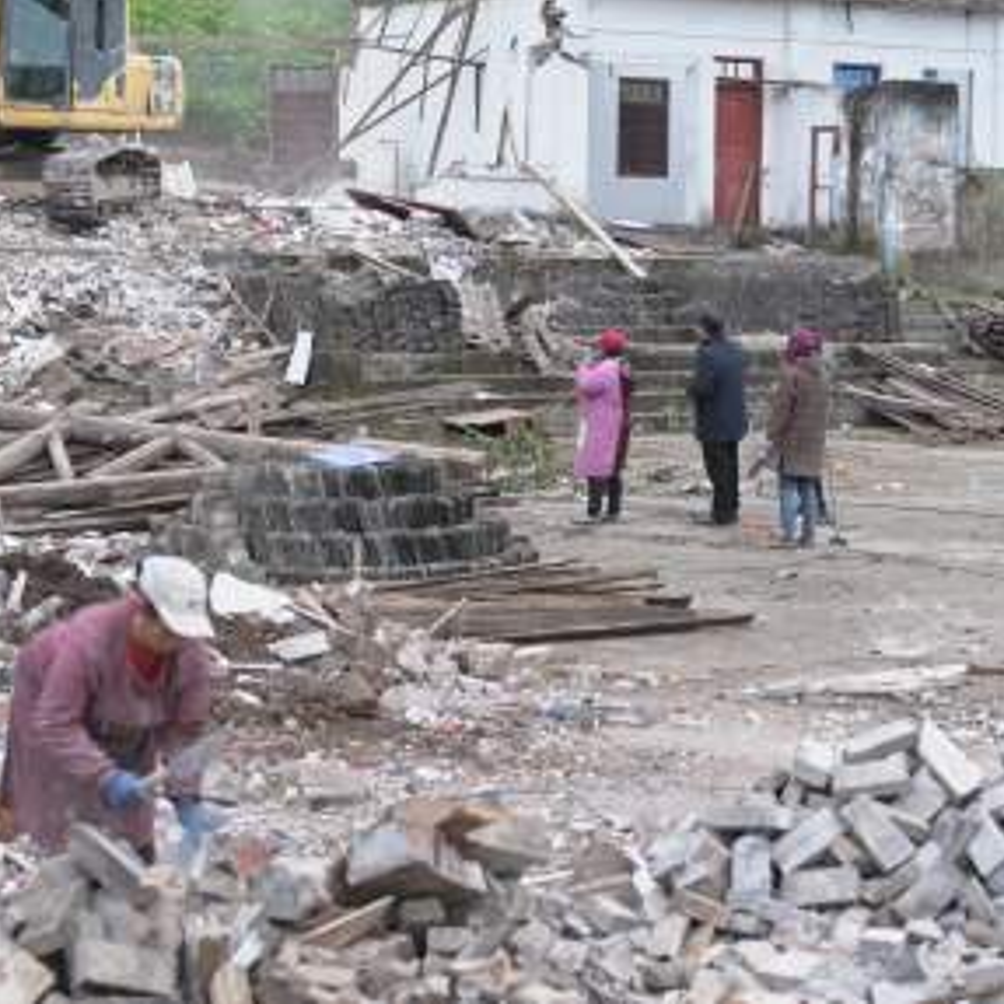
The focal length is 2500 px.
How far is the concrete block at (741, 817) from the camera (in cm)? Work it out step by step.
Opposite edges: (703, 819), (792, 815)
Physical size: about 31.5 cm
Size in the image = sqrt((792 - 703)^2 + (819 - 815)^2) = 89 px
Depth = focal length * physical size / size in the image = 2500 * 31.5 / 89 = 884.8 cm
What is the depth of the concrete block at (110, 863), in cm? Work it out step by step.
Opposite edges: (69, 842), (152, 887)
Physical size: about 25.9 cm
Size in the image = sqrt((152 - 69)^2 + (887 - 842)^2) = 94 px
Depth = focal length * physical size / size in the image = 2500 * 25.9 / 94 = 688.8 cm
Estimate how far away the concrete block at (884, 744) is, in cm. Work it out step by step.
Opposite edges: (840, 750), (919, 732)
Physical size: about 29.2 cm
Size in the image = sqrt((919 - 840)^2 + (750 - 732)^2) = 81 px
Depth = focal length * physical size / size in the image = 2500 * 29.2 / 81 = 901.2 cm
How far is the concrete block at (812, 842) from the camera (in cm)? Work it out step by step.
Opposite edges: (777, 869), (837, 815)
Physical size: about 27.8 cm
Size in the image = sqrt((837 - 777)^2 + (869 - 815)^2) = 81 px
Depth = focal length * physical size / size in the image = 2500 * 27.8 / 81 = 858.0 cm
